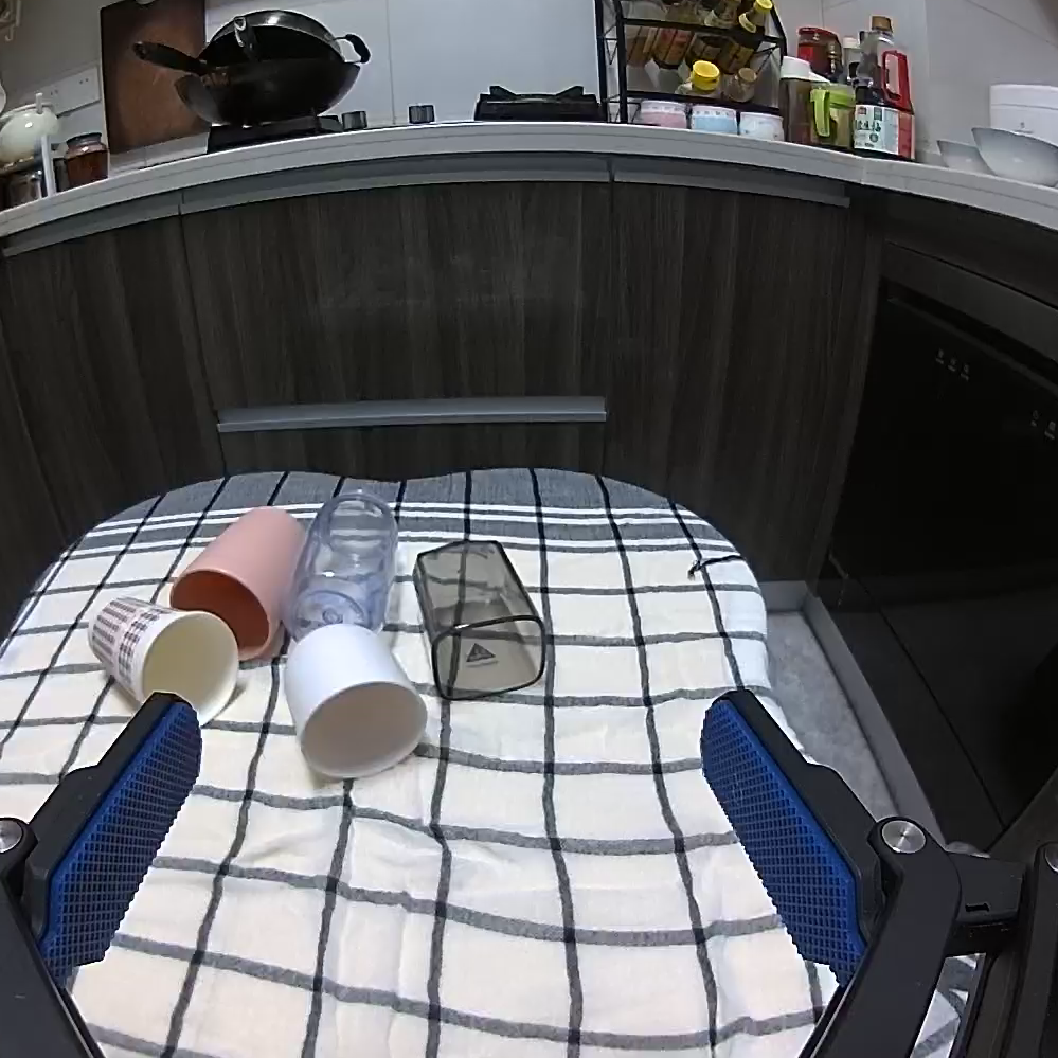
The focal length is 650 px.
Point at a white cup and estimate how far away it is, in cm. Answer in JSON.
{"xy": [355, 709], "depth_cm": 30.9}
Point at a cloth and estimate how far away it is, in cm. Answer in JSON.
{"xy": [520, 944], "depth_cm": 24.1}
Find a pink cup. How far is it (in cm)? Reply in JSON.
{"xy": [243, 575], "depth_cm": 38.5}
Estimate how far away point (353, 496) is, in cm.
56.9
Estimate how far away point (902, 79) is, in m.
0.632
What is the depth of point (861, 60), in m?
0.691
